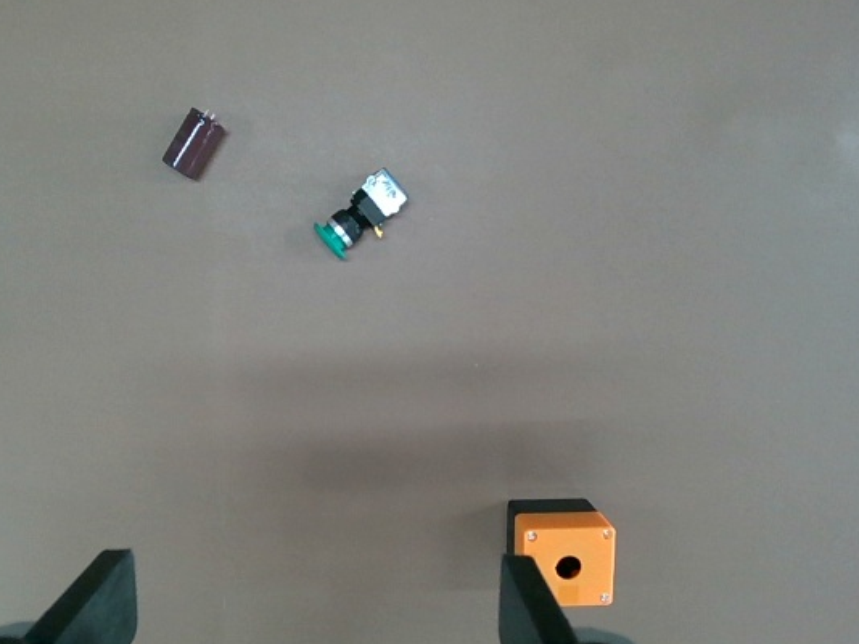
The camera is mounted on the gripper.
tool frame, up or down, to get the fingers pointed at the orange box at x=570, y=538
down

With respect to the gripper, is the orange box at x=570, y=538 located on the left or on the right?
right

